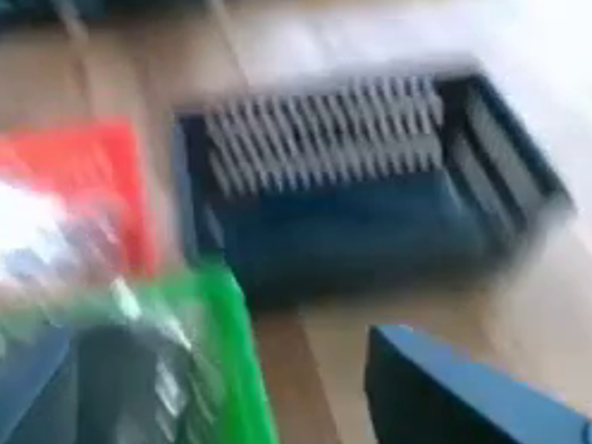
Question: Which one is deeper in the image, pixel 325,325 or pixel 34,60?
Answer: pixel 34,60

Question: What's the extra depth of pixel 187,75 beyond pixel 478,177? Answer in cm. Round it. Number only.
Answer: 12

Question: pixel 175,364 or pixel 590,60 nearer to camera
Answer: pixel 175,364

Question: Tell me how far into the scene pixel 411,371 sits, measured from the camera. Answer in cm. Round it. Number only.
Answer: 9

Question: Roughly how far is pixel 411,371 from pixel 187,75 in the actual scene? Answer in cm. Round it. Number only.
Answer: 45

